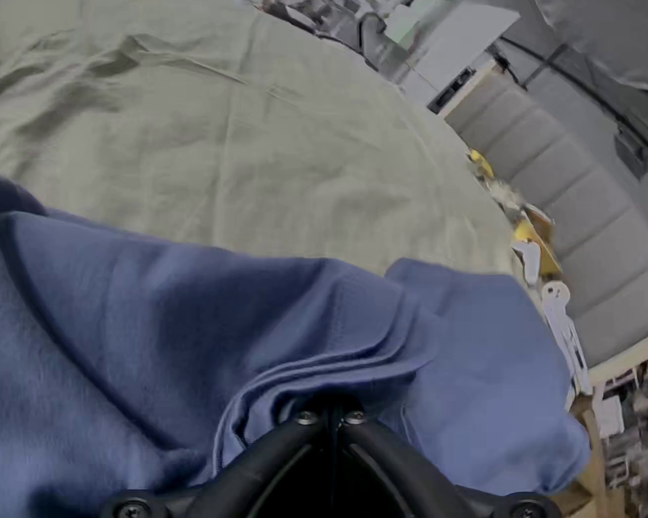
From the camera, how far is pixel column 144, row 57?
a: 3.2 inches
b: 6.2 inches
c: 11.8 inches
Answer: b
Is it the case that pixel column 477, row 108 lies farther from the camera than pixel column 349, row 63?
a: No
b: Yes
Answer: b
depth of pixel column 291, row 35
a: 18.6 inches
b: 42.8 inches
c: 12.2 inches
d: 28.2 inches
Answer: a
